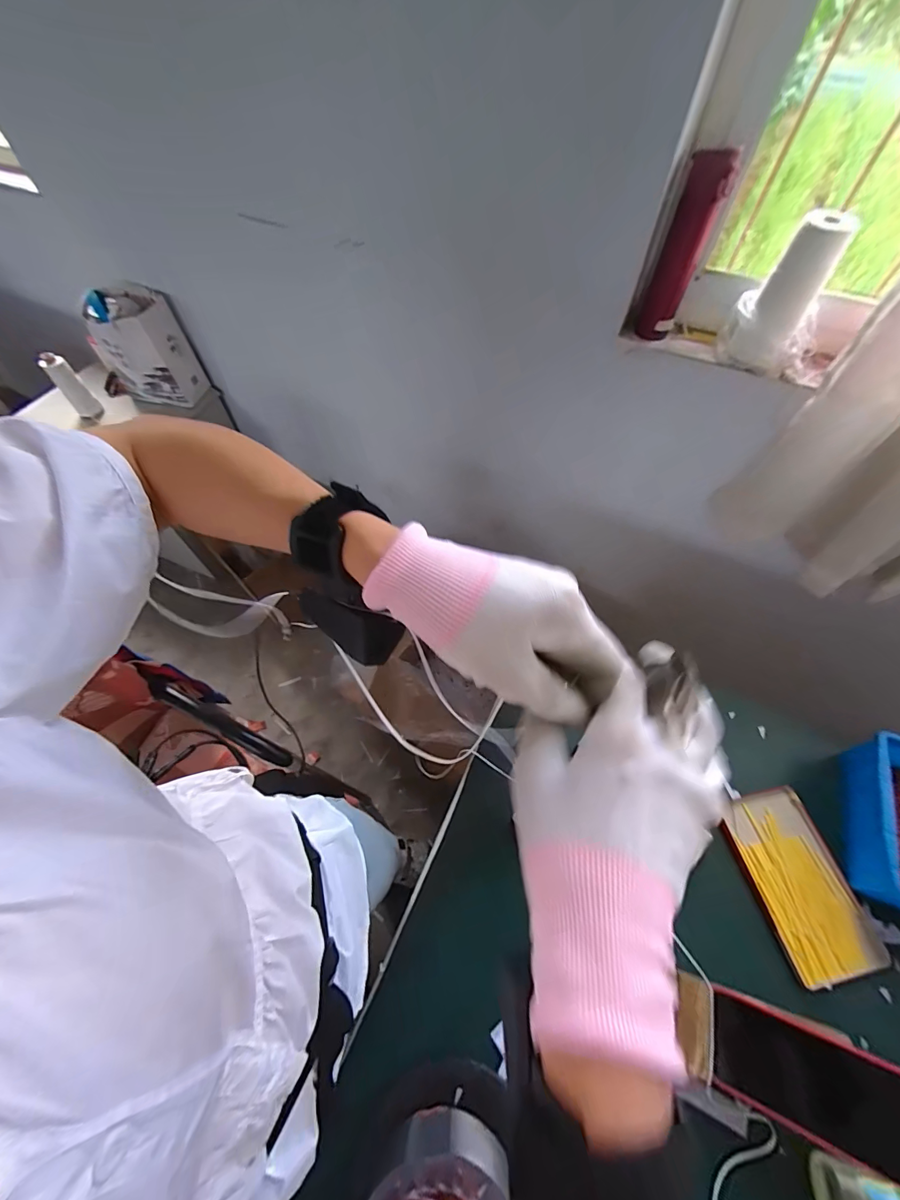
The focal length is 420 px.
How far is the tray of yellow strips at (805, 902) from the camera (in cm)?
55.0
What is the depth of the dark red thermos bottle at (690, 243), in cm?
64.6
